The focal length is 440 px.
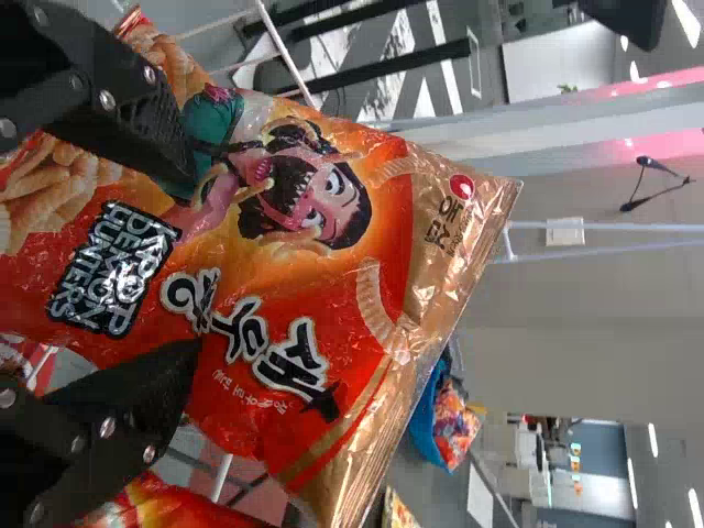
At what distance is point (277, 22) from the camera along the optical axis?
177.1 cm

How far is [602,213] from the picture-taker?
1.479 meters

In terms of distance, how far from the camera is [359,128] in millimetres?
187

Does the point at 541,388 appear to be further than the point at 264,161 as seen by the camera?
Yes

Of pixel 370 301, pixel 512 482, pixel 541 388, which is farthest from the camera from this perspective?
pixel 512 482

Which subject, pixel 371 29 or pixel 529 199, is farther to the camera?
pixel 371 29

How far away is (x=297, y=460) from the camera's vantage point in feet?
0.451

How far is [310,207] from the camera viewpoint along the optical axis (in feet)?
0.550

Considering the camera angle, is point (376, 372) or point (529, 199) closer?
point (376, 372)

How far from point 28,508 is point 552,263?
1397 millimetres

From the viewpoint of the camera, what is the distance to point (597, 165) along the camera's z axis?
1.633 meters

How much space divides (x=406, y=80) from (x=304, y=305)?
383.0 cm

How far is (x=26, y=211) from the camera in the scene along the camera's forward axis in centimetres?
16.8

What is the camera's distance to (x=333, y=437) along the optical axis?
0.449ft

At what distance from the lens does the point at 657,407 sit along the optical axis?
138.7cm

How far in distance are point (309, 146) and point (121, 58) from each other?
7.2cm

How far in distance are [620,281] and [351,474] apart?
132.5 centimetres

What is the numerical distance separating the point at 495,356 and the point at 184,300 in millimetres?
1404

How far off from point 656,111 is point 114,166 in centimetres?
24.1

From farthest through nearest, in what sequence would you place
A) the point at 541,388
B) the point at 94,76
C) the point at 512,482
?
the point at 512,482 → the point at 541,388 → the point at 94,76

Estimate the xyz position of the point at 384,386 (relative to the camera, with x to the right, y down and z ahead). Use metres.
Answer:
(0.009, 0.042, 0.147)

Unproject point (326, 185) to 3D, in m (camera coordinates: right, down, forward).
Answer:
(-0.012, -0.030, 0.171)

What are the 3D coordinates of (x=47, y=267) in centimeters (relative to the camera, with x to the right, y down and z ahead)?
(-12.0, 0.2, 16.7)
